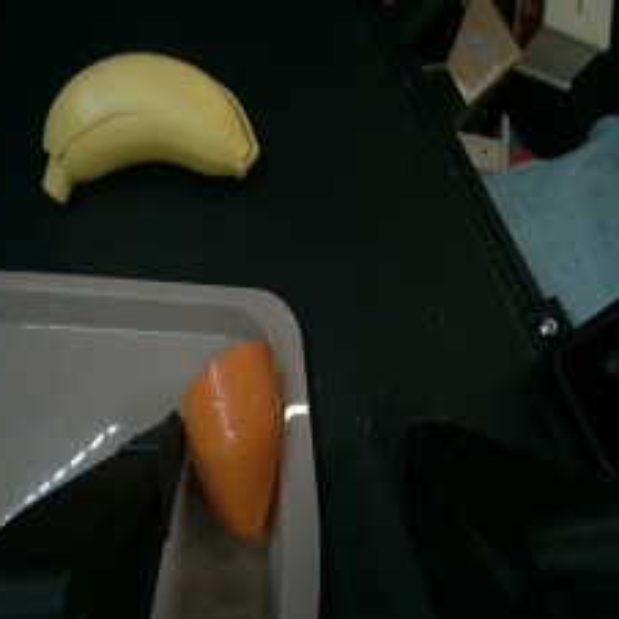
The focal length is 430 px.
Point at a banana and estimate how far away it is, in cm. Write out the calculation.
Location: (149, 127)
Edge pixels: (45, 136), (240, 106)
Span in the image = sqrt((240 - 45)^2 + (136 - 106)^2) = 197 px
Physical span ≈ 8.8 cm
Depth = focal length * physical span / span in the image = 430 * 8.8 / 197 = 19.2 cm
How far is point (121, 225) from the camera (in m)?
0.203
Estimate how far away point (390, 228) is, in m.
0.209
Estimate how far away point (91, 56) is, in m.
0.233
